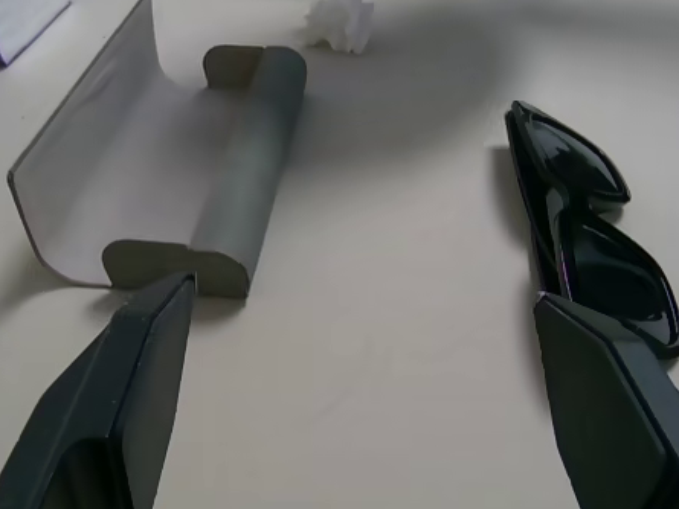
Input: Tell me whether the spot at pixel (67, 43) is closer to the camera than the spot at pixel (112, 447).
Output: No.
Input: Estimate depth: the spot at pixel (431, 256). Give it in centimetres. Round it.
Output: ~25 cm.
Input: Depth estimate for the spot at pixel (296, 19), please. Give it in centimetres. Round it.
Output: ~40 cm.
